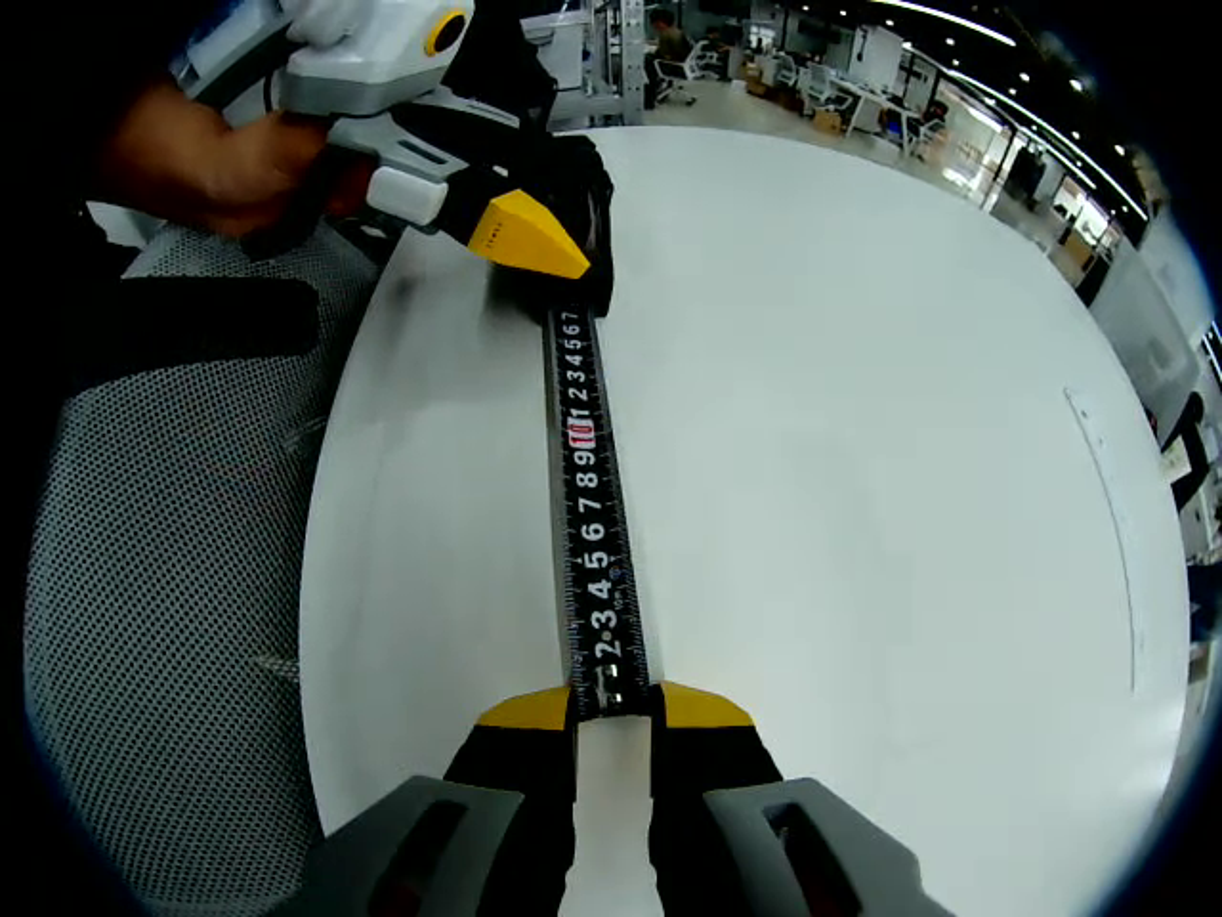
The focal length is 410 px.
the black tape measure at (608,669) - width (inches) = 0.9
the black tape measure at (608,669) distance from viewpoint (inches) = 4.4
